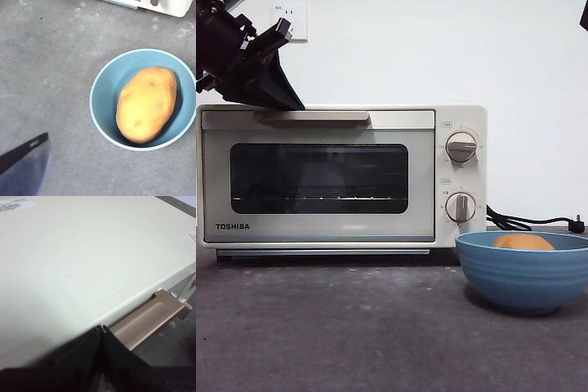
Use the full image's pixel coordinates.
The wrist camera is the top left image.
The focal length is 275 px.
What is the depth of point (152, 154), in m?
0.33
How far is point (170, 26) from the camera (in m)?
0.40
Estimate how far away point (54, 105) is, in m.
0.37
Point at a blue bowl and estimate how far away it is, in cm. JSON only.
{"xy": [101, 101], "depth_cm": 32.6}
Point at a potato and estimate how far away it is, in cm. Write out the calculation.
Pixel: (146, 104)
Endpoints: (136, 143), (155, 66)
Size in pixels = √((155 − 136)² + (143 − 66)²) = 79 px
Real size ≈ 9.1 cm
Distance from the camera = focal length × real size ÷ size in pixels = 275 × 9.1 ÷ 79 = 31.7 cm
